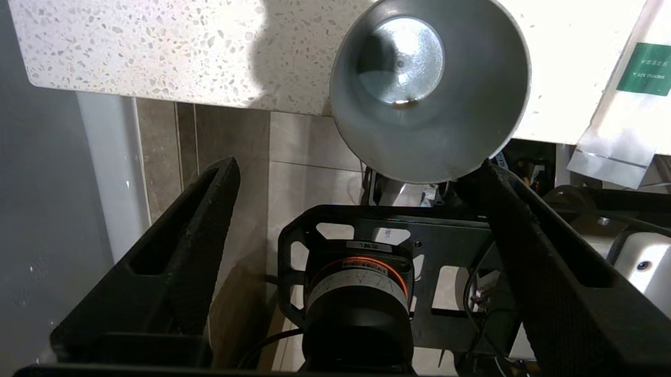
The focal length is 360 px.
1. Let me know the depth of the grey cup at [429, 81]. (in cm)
24.1 centimeters
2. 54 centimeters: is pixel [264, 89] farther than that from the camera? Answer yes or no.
no
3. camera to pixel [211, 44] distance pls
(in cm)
24.3 centimeters
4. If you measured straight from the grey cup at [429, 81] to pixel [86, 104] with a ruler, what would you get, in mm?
506 millimeters
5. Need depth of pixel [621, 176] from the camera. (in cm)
24.3 centimeters
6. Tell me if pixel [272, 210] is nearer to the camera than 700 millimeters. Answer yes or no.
no
